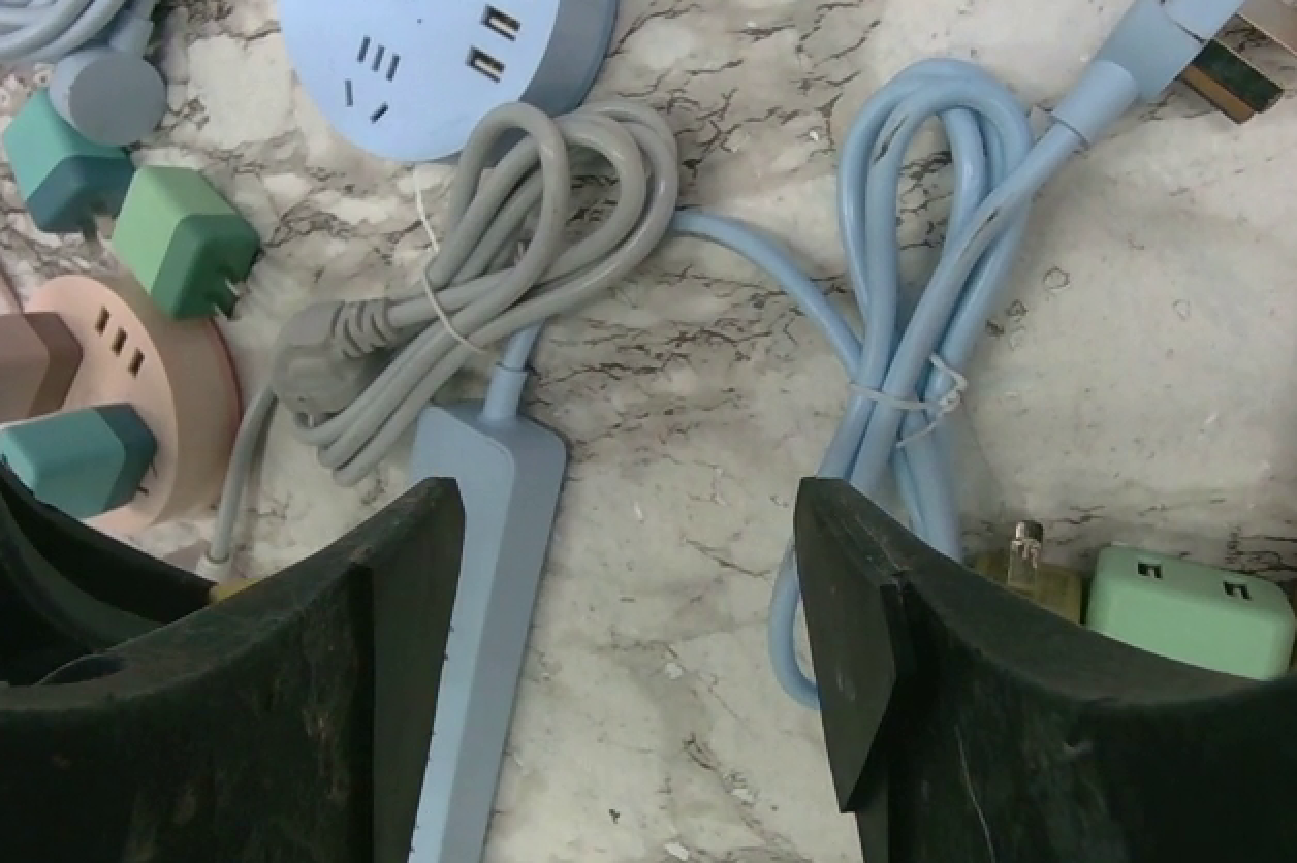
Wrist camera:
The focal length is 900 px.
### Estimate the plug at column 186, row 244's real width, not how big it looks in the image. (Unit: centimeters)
Probably around 5.3cm.

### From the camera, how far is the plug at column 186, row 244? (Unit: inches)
That's 12.7in.

